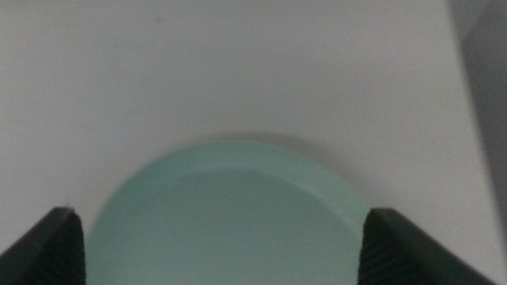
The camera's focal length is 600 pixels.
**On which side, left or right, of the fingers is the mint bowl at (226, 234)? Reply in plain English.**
To center on the mint bowl at (226, 234), the arm must translate right.

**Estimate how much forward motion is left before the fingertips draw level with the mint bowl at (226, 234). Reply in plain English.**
The fingertips would draw level with the mint bowl at (226, 234) after a forward move of 8.1 inches.

